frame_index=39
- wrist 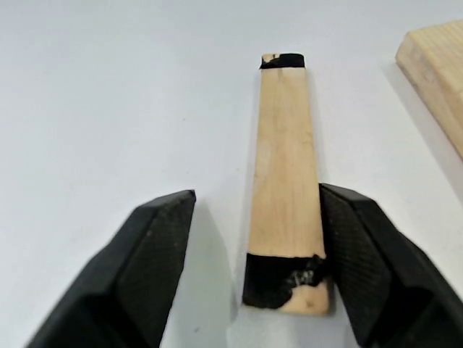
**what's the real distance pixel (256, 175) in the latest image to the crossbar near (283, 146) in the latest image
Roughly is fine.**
0.02 m

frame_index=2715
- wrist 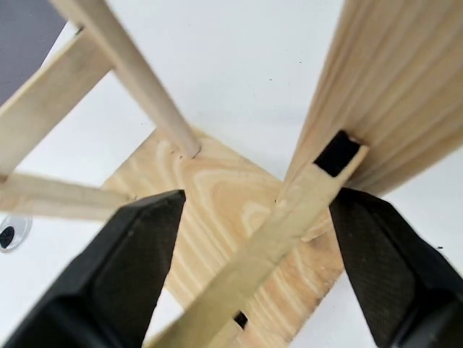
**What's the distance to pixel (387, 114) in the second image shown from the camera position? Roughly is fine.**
0.06 m

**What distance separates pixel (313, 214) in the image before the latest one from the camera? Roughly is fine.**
0.08 m

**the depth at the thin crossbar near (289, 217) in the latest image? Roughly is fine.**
0.07 m

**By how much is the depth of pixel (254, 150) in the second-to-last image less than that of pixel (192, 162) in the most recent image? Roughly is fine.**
0.12 m

